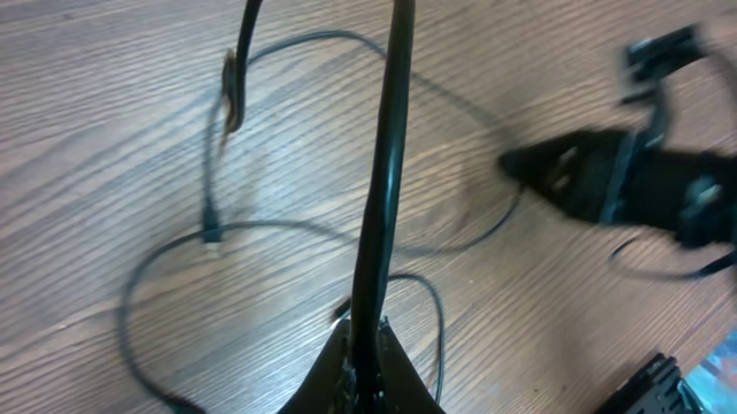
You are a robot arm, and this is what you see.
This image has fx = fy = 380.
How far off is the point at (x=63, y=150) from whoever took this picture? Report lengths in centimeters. 27
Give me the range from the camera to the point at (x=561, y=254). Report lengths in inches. 17
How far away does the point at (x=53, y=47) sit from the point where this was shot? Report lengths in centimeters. 26
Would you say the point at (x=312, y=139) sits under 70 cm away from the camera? Yes
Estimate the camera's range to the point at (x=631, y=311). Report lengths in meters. 0.47
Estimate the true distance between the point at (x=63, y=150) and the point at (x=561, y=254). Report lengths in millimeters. 480
